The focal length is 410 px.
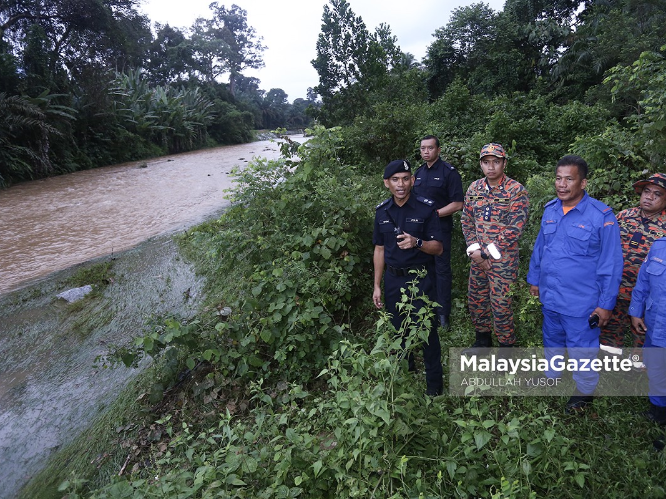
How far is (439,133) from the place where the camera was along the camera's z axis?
25.6 ft

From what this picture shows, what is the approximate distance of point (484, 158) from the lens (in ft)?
10.1

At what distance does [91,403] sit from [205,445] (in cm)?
165

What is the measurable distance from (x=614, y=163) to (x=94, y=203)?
444 inches

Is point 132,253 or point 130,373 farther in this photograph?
point 132,253

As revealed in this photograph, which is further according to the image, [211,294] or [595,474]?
[211,294]

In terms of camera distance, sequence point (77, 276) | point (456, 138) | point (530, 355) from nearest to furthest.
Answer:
point (530, 355) < point (77, 276) < point (456, 138)

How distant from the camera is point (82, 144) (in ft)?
58.5

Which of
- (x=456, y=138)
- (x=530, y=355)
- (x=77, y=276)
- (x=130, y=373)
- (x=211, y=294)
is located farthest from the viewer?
(x=456, y=138)

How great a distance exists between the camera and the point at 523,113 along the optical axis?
8.08 metres

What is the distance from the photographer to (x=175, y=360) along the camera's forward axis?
10.8 ft

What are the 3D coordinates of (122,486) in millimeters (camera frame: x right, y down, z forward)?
(-1146, 1293, 2272)

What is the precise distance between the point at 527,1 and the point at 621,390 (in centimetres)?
2389

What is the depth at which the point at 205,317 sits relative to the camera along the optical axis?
368 cm

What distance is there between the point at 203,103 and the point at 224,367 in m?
27.7

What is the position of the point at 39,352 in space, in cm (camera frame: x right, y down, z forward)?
(-305, 107, 436)

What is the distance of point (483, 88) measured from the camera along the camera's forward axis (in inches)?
712

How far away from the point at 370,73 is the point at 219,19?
1905 inches

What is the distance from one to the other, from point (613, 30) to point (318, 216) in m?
15.7

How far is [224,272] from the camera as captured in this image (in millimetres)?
4785

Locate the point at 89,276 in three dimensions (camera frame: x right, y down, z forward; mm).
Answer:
(-3461, 377, 5942)

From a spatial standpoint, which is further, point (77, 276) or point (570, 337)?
point (77, 276)

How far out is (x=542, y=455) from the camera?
1881 millimetres
